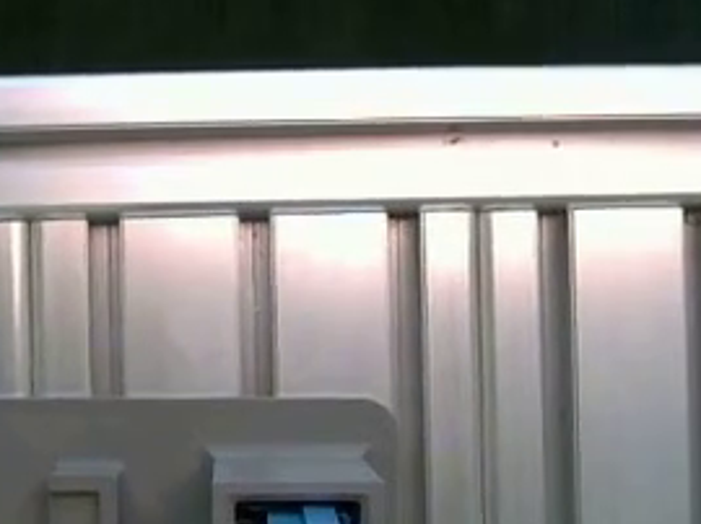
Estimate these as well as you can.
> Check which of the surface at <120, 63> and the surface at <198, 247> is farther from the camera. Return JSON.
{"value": "surface at <120, 63>"}
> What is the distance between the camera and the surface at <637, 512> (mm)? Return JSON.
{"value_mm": 280}
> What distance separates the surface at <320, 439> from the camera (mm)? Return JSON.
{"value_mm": 263}
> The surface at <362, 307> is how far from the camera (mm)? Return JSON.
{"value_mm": 273}
